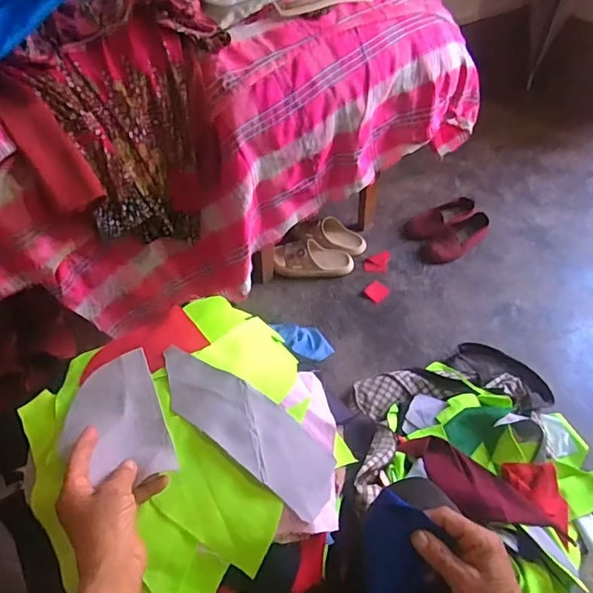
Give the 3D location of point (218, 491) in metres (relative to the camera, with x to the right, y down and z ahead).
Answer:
(-0.076, 0.190, 0.478)

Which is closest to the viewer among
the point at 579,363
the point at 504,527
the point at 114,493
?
the point at 114,493

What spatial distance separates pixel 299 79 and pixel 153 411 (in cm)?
60.2

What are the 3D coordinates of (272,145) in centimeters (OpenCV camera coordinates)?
(-4.2, -26.5, 86.1)

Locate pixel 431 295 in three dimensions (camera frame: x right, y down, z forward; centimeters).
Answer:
(35.2, -0.3, 127.8)

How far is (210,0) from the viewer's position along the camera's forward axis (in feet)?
2.751

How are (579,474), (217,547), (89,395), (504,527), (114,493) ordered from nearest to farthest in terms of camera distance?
(114,493), (217,547), (89,395), (504,527), (579,474)

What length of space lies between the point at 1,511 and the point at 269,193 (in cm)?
64.8

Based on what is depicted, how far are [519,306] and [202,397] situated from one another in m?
1.033

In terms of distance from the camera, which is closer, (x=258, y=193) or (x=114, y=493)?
(x=114, y=493)

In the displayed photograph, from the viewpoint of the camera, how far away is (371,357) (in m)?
1.150

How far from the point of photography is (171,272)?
99.0 centimetres

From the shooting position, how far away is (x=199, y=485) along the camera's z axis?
47.7 centimetres

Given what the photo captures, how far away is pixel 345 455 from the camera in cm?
55.6

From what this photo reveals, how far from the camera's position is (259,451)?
494 mm

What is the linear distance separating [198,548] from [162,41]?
0.734 meters

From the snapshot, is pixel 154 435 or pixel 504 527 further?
pixel 504 527

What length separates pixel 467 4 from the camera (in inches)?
70.26

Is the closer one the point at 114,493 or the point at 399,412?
the point at 114,493

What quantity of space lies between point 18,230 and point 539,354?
1105 millimetres

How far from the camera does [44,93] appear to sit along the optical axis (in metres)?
0.717

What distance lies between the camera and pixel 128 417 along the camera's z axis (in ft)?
1.650

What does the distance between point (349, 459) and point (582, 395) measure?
2.583 ft
